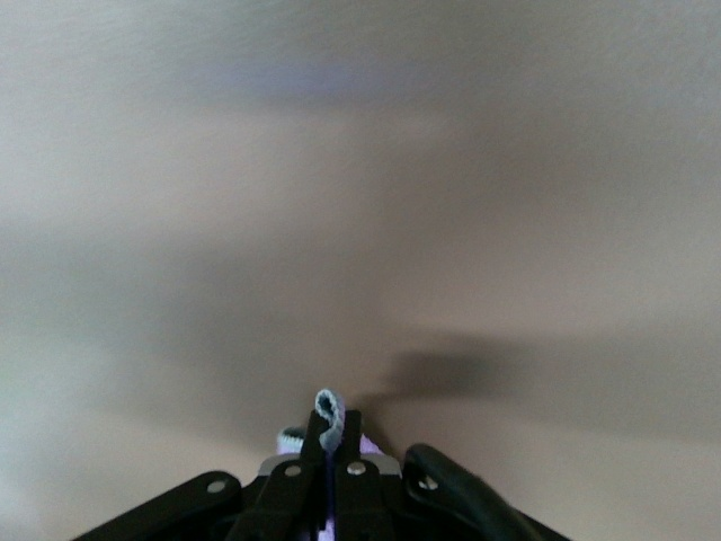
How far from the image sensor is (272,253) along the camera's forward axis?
0.157 meters

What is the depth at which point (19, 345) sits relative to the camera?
0.833 ft

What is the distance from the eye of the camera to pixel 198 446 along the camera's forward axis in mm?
255

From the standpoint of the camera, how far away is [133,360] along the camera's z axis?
0.226m

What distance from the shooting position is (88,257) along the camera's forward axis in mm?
192

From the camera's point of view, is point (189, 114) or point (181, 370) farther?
point (181, 370)

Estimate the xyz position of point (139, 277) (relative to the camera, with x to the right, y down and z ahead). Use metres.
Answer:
(-0.098, 0.002, 0.189)

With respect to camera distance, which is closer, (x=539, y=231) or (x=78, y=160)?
(x=539, y=231)

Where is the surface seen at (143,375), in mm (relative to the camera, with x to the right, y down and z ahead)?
(-117, 55, 231)

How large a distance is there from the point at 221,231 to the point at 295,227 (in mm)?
31

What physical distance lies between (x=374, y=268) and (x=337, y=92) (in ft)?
0.185

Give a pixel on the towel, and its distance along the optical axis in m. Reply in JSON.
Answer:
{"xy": [329, 408], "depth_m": 0.156}

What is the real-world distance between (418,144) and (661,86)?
0.184ft

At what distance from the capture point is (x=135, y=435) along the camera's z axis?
271 millimetres

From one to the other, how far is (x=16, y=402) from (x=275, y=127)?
0.303 metres

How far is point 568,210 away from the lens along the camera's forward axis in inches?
4.56

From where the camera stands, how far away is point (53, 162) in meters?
0.167
